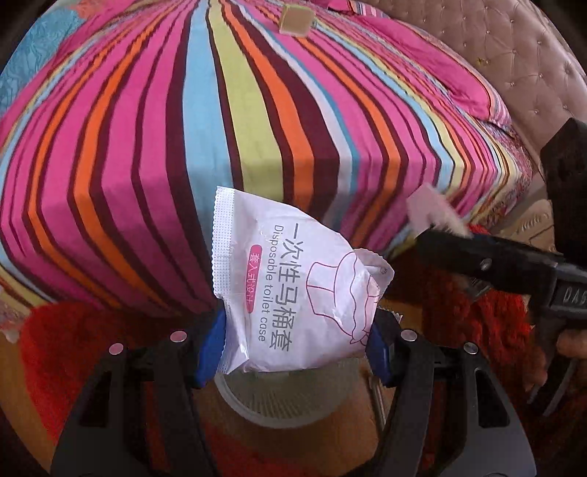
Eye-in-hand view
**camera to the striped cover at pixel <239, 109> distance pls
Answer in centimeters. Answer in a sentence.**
Looking through the camera, the striped cover at pixel <239, 109> is about 15.6 cm away.

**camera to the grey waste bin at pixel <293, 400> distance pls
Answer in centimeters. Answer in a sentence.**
Looking through the camera, the grey waste bin at pixel <293, 400> is about 36.0 cm away.

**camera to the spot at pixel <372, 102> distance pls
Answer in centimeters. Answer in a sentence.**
Looking through the camera, the spot at pixel <372, 102> is about 20.7 cm away.

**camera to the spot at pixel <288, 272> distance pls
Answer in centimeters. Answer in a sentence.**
Looking through the camera, the spot at pixel <288, 272> is about 9.0 cm away.

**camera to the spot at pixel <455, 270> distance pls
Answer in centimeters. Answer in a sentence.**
Looking through the camera, the spot at pixel <455, 270> is about 8.6 cm away.

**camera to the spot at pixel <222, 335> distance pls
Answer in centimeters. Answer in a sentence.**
Looking through the camera, the spot at pixel <222, 335> is about 9.1 cm away.

